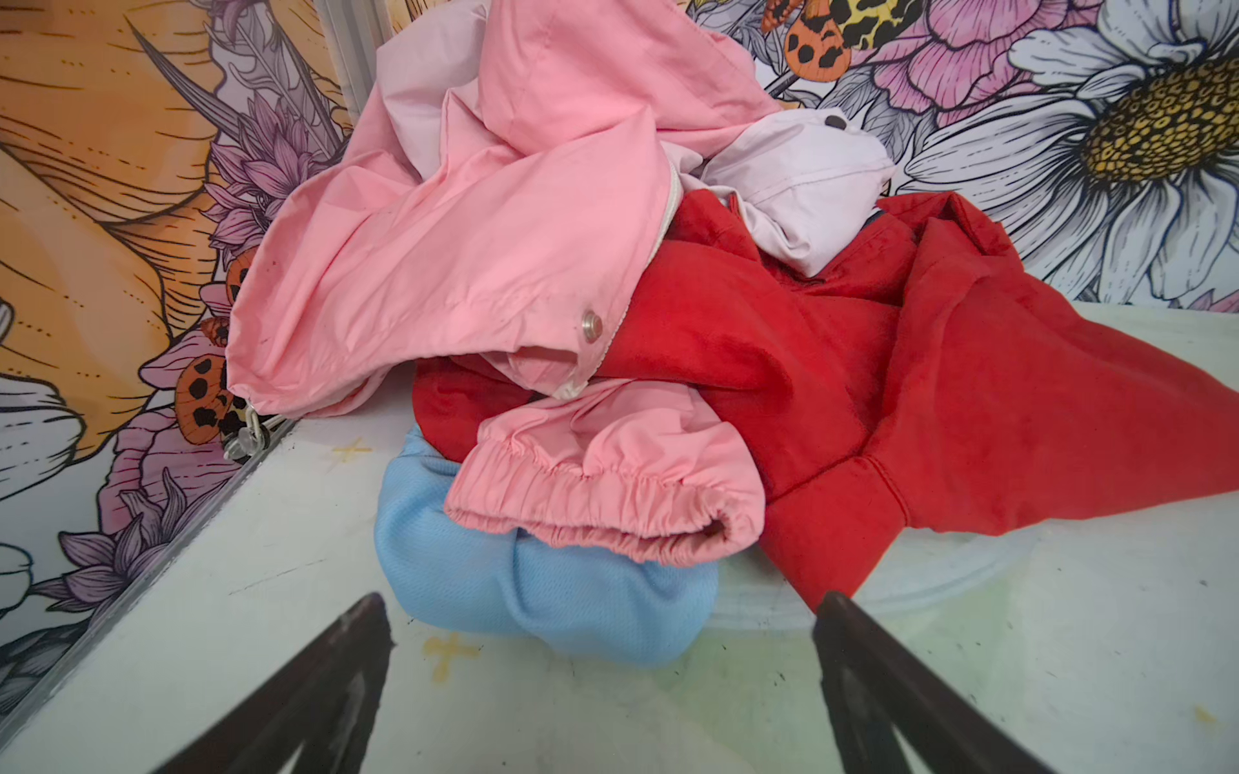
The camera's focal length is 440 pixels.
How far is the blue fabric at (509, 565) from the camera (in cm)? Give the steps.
Physical size ≈ 12.9 cm
Edges: (379, 505), (687, 647)
Apparent size = sqrt((687 - 379)^2 + (647 - 505)^2) = 339 px
Depth = focal length * physical size / apparent size = 440 * 12.9 / 339 = 16.7 cm
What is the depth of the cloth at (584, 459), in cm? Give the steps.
Physical size ≈ 10.3 cm
Edges: (478, 442), (762, 489)
Apparent size = sqrt((762 - 478)^2 + (489 - 442)^2) = 288 px
Depth = focal length * physical size / apparent size = 440 * 10.3 / 288 = 15.7 cm
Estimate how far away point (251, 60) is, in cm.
29.2
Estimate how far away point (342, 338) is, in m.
0.204
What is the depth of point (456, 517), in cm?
14.5
